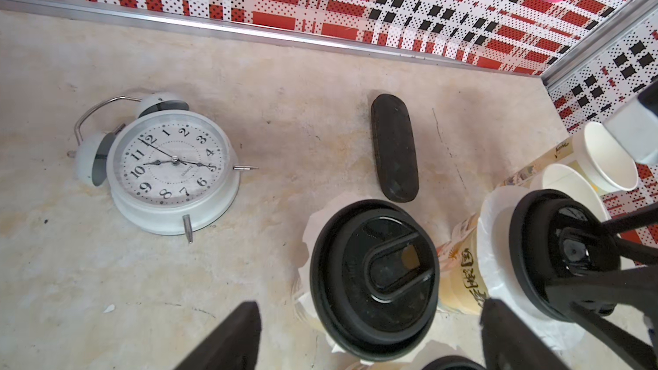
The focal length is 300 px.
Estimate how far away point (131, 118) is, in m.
0.33
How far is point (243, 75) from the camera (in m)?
0.41
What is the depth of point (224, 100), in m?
0.39
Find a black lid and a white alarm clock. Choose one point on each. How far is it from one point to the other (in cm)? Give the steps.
Black lid: at (375, 258), depth: about 17.9 cm
White alarm clock: at (165, 159), depth: about 28.9 cm
Difference across the image: about 21.0 cm
Depth difference = 28.9 - 17.9 = 11.0 cm
Straight-line distance = sqrt(difference across the image^2 + depth difference^2) = sqrt(21.0^2 + 11.0^2) = 23.7 cm
